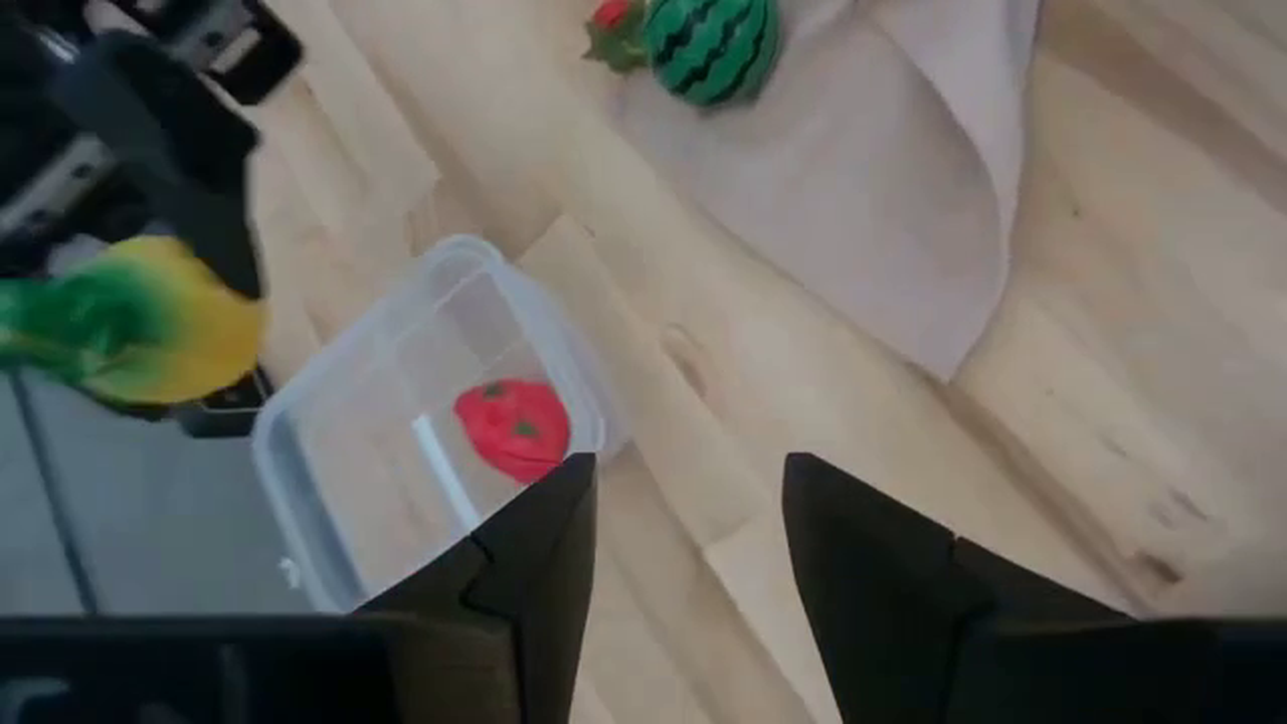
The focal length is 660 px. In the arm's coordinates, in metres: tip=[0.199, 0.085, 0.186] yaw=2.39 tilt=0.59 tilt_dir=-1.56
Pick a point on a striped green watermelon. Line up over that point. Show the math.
Striped green watermelon: at (712, 39)
Spot straight below the gripper: (852, 431)
Error right in the image ≈ -0.047 m
Error up in the image ≈ 0.166 m
Image right, in the arm's axes = (cos(yaw), sin(yaw)) = (cos(2.39), sin(2.39)) = (-0.731, 0.683)
Image up, in the arm's axes = (-sin(yaw), cos(yaw)) = (-0.683, -0.731)
Move = error right · image right + error up · image up = -0.047 · (-0.731, 0.683) + 0.166 · (-0.683, -0.731) = (-0.079, -0.153) m
Target = tip + move = (0.199, 0.085) + (-0.079, -0.153) = (0.120, -0.068) m
Distance to move = √((-0.079)² + (-0.153)²) = 0.172 m
Lined up before the move (within 0.02 m)? 0.172 ≥ 0.02, so no
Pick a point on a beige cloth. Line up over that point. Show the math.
Beige cloth: at (855, 171)
Spot straight below the gripper: (852, 431)
Error right in the image ≈ 0.003 m
Error up in the image ≈ 0.118 m
Image right, in the arm's axes = (cos(yaw), sin(yaw)) = (cos(2.39), sin(2.39)) = (-0.731, 0.683)
Image up, in the arm's axes = (-sin(yaw), cos(yaw)) = (-0.683, -0.731)
Move = error right · image right + error up · image up = 0.003 · (-0.731, 0.683) + 0.118 · (-0.683, -0.731) = (-0.083, -0.084) m
Target = tip + move = (0.199, 0.085) + (-0.083, -0.084) = (0.116, 0.001) m
Distance to move = √((-0.083)² + (-0.084)²) = 0.118 m
Lined up before the move (within 0.02 m)? 0.118 ≥ 0.02, so no
